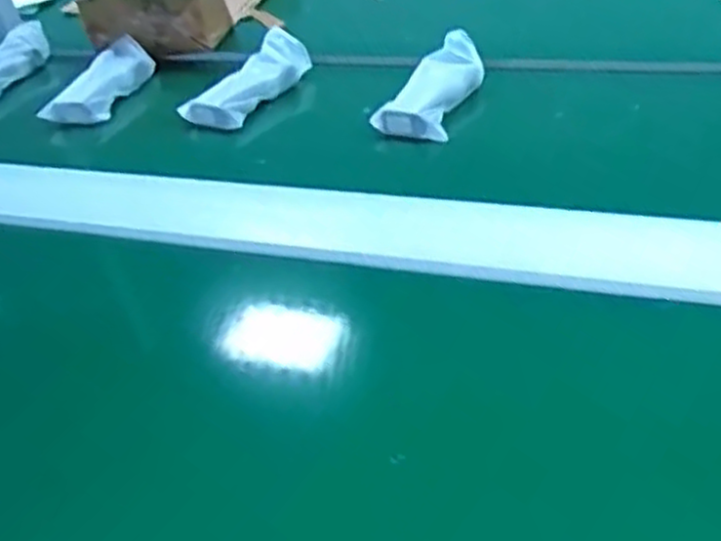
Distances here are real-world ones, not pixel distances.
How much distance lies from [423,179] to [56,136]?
0.526 metres

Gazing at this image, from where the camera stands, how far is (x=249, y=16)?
129.0 centimetres

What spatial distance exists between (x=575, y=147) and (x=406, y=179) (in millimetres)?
220

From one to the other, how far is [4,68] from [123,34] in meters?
0.209

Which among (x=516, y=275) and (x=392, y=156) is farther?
(x=392, y=156)

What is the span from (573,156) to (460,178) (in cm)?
14.8

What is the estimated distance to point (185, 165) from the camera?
1.094 metres

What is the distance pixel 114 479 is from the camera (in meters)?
1.534

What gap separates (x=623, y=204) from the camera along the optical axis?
1000 mm

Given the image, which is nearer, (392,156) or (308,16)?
(392,156)

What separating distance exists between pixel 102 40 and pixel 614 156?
0.784m

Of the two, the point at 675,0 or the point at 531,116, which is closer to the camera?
the point at 531,116

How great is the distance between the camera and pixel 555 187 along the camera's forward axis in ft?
3.296

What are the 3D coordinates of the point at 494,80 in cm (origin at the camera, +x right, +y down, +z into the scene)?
(17.6, -25.0, 100.5)

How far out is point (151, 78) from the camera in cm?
119.4

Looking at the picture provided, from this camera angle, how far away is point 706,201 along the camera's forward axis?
965 mm

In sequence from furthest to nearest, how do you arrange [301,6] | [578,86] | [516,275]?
[301,6] > [578,86] > [516,275]

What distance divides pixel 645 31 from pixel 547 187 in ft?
1.531

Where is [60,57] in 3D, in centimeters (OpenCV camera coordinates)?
(-51.7, -36.8, 135.3)

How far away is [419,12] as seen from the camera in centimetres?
153.1

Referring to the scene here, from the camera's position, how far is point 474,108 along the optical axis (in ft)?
3.271

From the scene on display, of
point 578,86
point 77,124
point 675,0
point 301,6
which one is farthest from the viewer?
point 301,6

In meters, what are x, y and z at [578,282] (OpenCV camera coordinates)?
(0.198, 0.011, 0.693)
